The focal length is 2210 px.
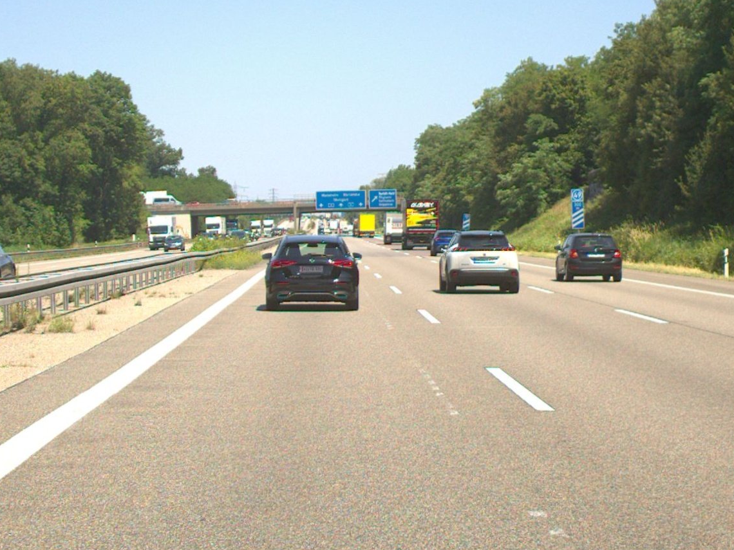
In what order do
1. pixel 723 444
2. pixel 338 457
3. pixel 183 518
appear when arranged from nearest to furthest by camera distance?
pixel 183 518 → pixel 338 457 → pixel 723 444

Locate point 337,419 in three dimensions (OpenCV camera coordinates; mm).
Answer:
(-249, 1195, 18455)

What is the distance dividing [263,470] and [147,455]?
130 centimetres

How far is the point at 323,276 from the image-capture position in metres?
39.5

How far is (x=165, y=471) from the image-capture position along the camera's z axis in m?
14.4

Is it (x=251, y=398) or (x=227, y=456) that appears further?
(x=251, y=398)

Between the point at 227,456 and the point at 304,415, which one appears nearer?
the point at 227,456

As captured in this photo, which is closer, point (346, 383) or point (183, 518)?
point (183, 518)

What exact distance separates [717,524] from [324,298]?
1102 inches

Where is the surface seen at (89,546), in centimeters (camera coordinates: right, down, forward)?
(-138, 135, 1101)

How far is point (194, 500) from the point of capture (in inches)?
502

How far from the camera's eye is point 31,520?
11.9 meters

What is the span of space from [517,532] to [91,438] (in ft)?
19.9

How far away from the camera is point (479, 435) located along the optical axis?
1704cm

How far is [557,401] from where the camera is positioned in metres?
20.8

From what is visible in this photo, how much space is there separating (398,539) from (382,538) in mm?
229

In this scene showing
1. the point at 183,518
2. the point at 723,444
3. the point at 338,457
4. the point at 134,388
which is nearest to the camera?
the point at 183,518

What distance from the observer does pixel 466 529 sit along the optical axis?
456 inches

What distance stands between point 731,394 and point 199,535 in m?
10.8

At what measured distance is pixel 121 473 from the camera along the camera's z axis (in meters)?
14.3

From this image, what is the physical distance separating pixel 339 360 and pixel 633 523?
50.7 ft

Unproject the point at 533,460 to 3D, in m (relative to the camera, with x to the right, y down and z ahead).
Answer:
(1.14, 1.27, 15.13)

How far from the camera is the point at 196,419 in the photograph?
60.1ft
